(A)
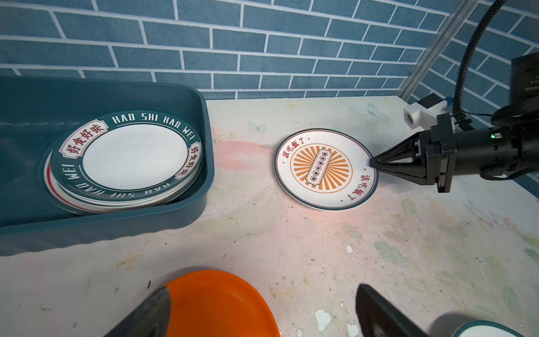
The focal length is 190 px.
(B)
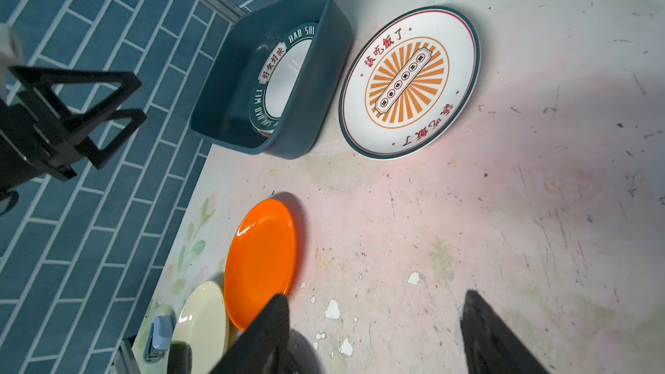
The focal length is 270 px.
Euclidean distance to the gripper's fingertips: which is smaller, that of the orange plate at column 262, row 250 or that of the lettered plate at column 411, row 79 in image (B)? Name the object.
The lettered plate.
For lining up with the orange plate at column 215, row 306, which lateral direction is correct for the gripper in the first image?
Left.
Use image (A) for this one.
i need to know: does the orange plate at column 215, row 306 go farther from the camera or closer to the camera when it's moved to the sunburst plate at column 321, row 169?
Farther.
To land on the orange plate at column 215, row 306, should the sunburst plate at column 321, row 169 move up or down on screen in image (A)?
Down.
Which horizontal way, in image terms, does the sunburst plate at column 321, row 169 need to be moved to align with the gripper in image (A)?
Left.
